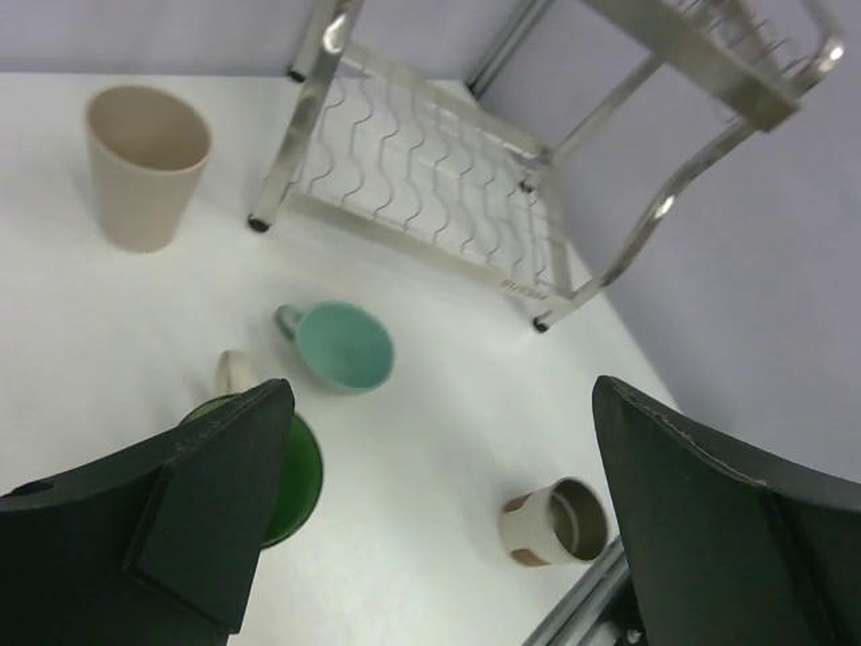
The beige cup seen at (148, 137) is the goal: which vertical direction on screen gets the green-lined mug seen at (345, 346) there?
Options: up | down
up
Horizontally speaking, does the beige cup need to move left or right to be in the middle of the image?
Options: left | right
right
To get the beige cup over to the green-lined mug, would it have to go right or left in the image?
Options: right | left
right
